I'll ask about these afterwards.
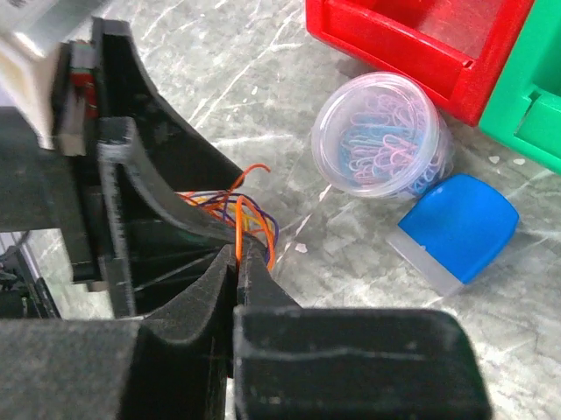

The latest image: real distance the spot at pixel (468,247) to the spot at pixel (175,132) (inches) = 6
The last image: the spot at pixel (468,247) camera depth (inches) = 7
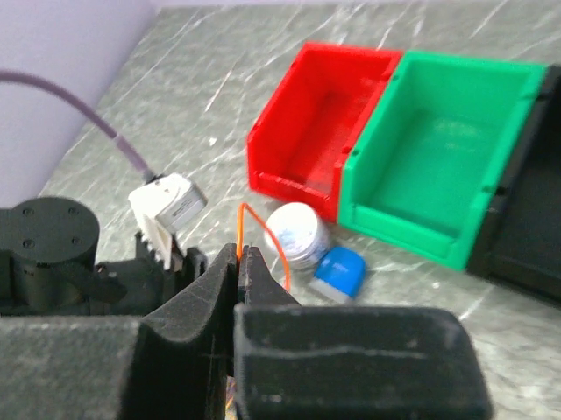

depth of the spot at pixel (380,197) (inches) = 16
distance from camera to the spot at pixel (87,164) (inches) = 26
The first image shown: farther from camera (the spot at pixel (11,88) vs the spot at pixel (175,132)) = spot at pixel (175,132)
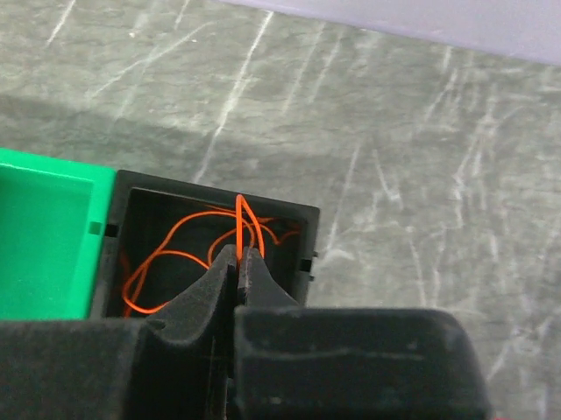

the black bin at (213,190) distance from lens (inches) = 9
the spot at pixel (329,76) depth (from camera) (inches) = 13
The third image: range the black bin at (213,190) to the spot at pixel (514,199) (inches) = 11
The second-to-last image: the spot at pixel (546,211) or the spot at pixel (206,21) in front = spot at pixel (546,211)
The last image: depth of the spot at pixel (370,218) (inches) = 13
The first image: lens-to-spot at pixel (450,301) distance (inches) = 8
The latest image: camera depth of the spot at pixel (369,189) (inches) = 13
